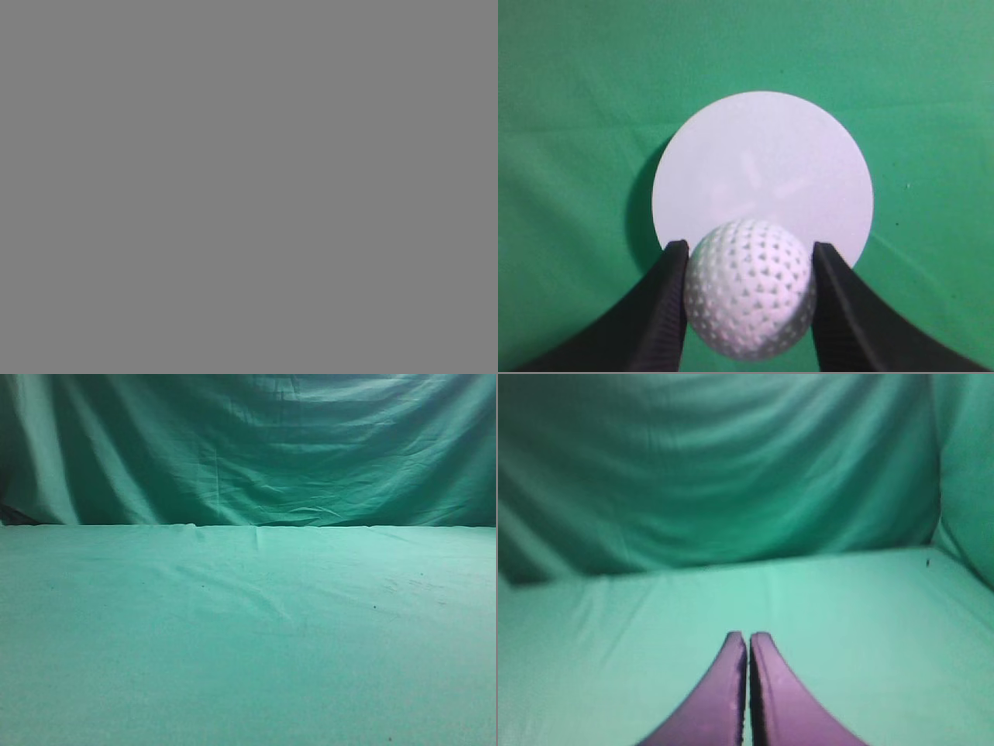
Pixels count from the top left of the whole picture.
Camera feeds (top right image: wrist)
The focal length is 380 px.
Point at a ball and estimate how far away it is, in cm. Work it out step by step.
Location: (750, 297)
Endpoints: (685, 289), (814, 289)
Span in pixels = 814 - 685 = 129 px
Real span ≈ 3.5 cm
Distance = focal length × real span / span in pixels = 380 × 3.5 / 129 = 10.3 cm
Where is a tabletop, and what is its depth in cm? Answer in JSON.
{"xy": [569, 115], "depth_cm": 23.7}
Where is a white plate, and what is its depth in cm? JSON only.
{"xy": [761, 173], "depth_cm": 21.7}
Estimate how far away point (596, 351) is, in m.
0.066
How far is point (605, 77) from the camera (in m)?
0.238
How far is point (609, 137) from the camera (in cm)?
23.3
